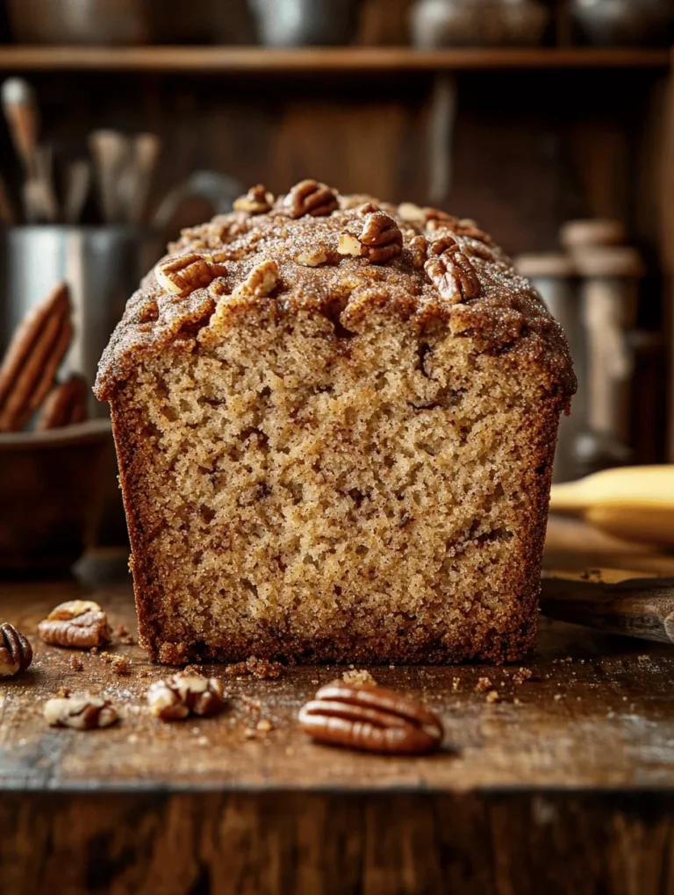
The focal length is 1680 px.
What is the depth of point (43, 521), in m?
0.496
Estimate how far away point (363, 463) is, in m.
0.400
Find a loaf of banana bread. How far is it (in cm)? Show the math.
Location: (337, 435)
Edges: (311, 181), (351, 661)
Size in the image = sqrt((351 - 311)^2 + (661 - 181)^2) = 482 px
Actual size ≈ 11.5 cm
Distance = focal length * actual size / size in the image = 1680 * 11.5 / 482 = 40.1 cm
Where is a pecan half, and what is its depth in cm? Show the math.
Location: (370, 720)
Edges: (303, 708), (442, 733)
Size in the image = sqrt((442 - 303)^2 + (733 - 708)^2) = 141 px
Actual size ≈ 3.0 cm
Distance = focal length * actual size / size in the image = 1680 * 3.0 / 141 = 35.7 cm
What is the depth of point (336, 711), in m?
0.355
